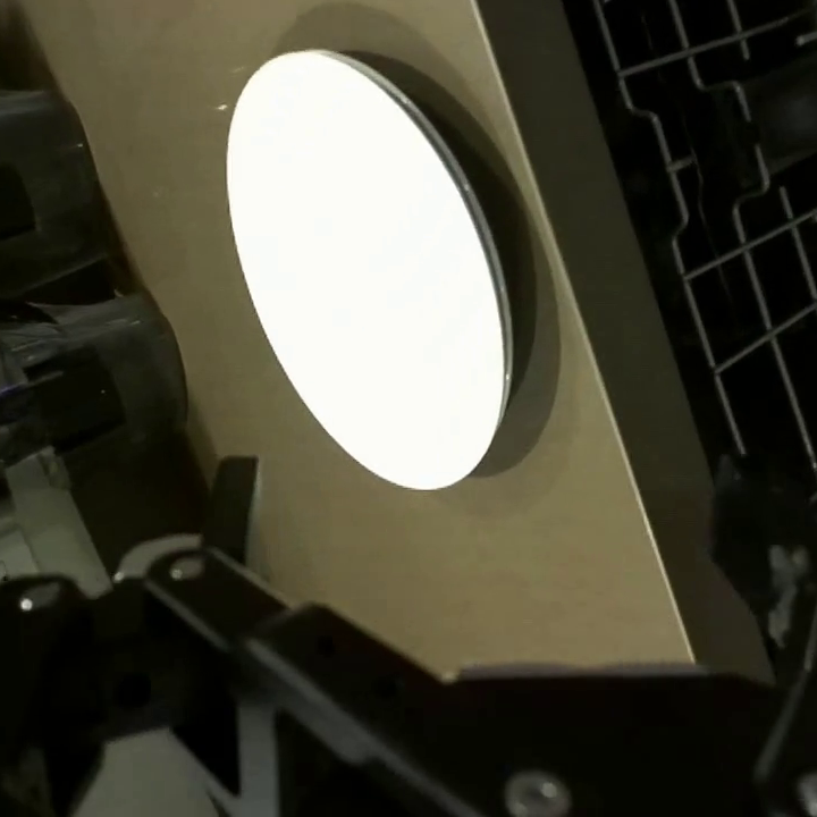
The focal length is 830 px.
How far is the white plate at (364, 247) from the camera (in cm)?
35.1
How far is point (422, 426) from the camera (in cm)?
38.2
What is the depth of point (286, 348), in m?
0.466
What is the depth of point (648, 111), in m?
0.436
